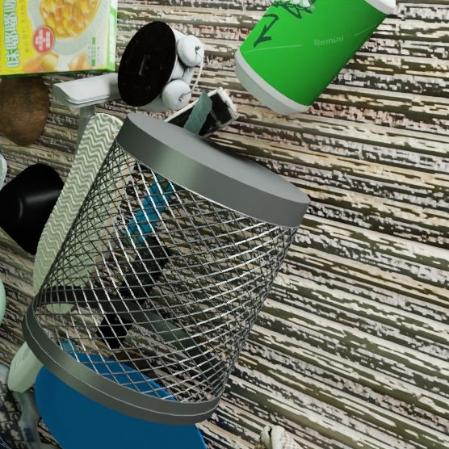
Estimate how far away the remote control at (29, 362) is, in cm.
98.3
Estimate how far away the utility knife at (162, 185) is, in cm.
81.8
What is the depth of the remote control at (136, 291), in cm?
88.7
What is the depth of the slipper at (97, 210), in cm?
90.6
